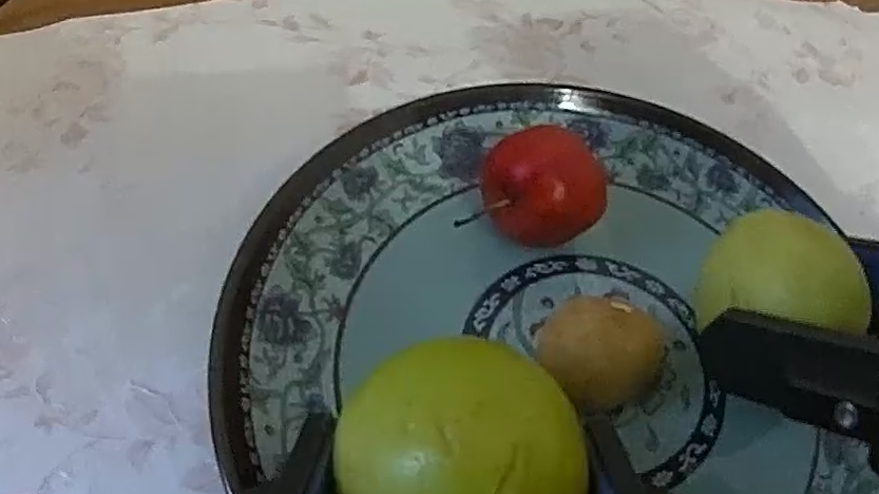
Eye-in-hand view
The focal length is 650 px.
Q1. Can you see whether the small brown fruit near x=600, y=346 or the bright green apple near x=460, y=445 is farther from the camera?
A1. The small brown fruit.

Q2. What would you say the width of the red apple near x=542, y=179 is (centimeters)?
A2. 3.0 centimeters.

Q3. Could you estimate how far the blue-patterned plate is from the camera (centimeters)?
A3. 16.0 centimeters.

